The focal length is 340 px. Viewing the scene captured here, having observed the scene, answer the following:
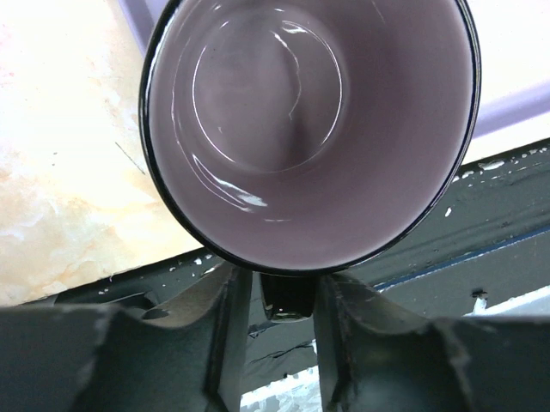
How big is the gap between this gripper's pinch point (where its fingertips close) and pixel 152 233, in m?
0.076

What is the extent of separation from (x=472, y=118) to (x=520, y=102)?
0.445ft

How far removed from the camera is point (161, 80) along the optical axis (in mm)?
76

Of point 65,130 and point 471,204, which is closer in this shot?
point 65,130

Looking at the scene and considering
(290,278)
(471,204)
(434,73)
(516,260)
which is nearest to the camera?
(434,73)

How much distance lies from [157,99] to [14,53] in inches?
4.24

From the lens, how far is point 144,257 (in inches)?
7.27

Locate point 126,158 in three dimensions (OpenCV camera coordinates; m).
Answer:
(-0.074, -0.023, 0.162)

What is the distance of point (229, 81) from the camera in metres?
0.135

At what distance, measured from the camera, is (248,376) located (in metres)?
0.229

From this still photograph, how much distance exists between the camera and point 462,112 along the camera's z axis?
0.300ft

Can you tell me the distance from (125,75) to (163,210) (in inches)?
2.65

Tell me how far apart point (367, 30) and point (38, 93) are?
138 millimetres

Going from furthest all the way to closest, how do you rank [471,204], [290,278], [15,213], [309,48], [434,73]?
[471,204] > [15,213] > [309,48] > [290,278] > [434,73]

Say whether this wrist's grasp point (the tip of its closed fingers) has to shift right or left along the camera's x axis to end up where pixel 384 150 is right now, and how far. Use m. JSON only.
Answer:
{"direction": "right", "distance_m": 0.035}

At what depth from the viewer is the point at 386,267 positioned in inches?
8.62

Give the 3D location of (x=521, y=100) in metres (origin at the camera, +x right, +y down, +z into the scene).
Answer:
(0.138, -0.061, 0.190)

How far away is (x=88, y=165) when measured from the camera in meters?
0.159

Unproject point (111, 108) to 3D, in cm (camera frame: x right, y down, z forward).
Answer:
(-7.7, -4.5, 15.2)

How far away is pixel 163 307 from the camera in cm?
8.0

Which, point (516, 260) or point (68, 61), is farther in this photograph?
point (516, 260)

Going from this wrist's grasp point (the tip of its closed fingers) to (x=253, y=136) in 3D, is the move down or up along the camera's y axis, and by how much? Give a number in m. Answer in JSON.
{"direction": "up", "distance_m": 0.049}

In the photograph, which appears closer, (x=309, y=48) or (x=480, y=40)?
(x=309, y=48)

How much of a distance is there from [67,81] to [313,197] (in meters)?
0.118

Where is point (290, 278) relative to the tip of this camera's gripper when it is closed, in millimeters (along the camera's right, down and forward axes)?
(3, 6, -34)

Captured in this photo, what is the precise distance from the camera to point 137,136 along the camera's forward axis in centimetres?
15.9

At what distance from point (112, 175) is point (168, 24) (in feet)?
0.367
